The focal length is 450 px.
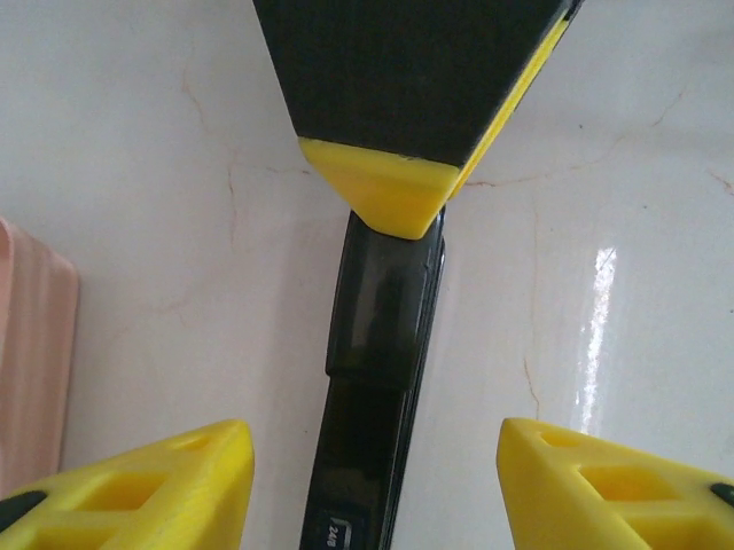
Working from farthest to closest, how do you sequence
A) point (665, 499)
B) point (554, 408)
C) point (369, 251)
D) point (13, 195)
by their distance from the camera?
point (13, 195) → point (554, 408) → point (369, 251) → point (665, 499)

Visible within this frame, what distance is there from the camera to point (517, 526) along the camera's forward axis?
0.272ft

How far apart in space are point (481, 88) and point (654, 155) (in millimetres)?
164

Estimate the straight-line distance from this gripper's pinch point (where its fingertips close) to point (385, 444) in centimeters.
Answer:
3.5

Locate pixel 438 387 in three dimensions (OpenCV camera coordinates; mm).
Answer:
(28, 45, 178)

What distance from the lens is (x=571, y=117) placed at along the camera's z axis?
203 mm

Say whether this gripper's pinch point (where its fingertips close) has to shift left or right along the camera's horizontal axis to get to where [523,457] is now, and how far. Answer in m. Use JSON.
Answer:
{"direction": "right", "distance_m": 0.026}

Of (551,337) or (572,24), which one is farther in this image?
(572,24)

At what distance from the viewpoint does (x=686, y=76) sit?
0.205m

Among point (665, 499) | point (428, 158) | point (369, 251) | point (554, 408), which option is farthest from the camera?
point (554, 408)

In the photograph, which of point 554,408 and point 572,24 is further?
point 572,24

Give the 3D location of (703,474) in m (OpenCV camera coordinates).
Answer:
(0.050, 0.030, 0.066)

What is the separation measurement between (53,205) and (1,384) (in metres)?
0.092

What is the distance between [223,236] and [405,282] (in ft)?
0.343

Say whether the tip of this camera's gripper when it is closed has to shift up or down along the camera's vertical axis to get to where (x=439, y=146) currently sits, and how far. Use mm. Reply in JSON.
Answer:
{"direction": "up", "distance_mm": 59}

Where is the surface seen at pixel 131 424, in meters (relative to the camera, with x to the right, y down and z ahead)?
(-0.095, 0.060, 0.180)

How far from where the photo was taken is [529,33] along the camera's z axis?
67 millimetres

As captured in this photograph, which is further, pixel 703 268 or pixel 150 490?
pixel 703 268

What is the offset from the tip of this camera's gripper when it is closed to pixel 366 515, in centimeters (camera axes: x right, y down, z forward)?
(-0.2, 3.4, 3.4)

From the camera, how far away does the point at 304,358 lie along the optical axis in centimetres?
18.3

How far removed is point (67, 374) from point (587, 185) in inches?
9.18

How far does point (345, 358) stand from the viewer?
4.96 inches

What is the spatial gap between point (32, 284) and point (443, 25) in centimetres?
16.8

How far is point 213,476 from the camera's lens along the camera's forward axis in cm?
7.4

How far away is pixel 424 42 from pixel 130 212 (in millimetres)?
173

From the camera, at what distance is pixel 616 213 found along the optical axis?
191 millimetres

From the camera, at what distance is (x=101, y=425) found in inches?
7.09
